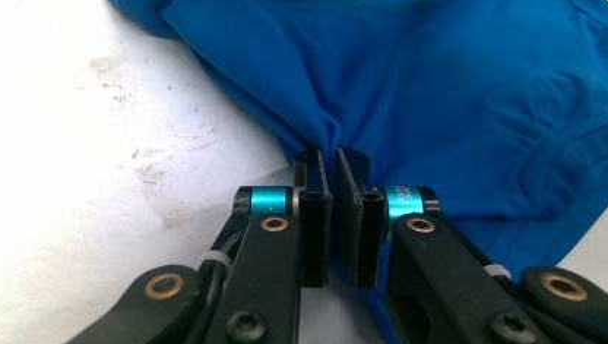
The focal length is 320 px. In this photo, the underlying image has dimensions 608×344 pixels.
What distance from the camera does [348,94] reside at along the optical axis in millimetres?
132

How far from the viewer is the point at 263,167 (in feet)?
0.383

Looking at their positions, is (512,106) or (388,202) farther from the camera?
(512,106)

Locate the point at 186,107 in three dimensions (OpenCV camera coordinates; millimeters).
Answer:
(-45, -25, 120)

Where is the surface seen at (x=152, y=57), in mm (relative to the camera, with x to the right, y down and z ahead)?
(-62, -46, 128)

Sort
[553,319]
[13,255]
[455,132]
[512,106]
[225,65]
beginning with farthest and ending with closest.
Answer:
1. [512,106]
2. [455,132]
3. [225,65]
4. [13,255]
5. [553,319]

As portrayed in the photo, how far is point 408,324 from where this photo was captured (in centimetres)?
7.1

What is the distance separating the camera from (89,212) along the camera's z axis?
0.093 m

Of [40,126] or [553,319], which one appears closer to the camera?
[553,319]

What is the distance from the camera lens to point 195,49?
4.50 inches

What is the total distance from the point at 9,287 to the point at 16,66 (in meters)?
0.078

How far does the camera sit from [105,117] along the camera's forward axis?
109mm

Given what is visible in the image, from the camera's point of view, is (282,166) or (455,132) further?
(455,132)

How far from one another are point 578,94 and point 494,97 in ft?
0.203

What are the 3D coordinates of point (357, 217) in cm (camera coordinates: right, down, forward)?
(1.4, 1.2, 8.1)

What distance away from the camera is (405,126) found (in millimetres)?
135

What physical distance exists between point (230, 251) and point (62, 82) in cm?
9.4

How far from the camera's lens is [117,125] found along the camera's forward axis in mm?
109

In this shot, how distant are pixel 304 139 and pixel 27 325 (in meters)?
0.090

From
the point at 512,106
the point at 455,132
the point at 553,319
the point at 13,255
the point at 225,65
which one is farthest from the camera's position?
the point at 512,106

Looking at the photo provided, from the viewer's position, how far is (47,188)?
0.093 meters

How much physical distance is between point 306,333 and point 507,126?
0.443ft

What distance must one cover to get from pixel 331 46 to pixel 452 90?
0.210 ft
